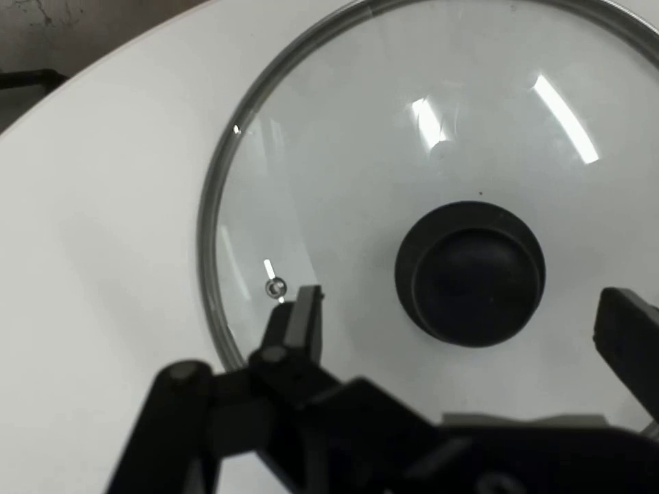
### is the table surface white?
yes, the table surface is white.

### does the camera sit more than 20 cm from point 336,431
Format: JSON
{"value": false}

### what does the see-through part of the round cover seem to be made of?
it looks like clear glass.

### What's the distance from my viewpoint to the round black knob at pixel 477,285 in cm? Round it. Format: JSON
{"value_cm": 19}

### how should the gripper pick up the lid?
grip it firmly by the knob in the middle and lift it slowly straight up.

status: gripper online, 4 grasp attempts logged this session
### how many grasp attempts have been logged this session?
4 grasp attempts

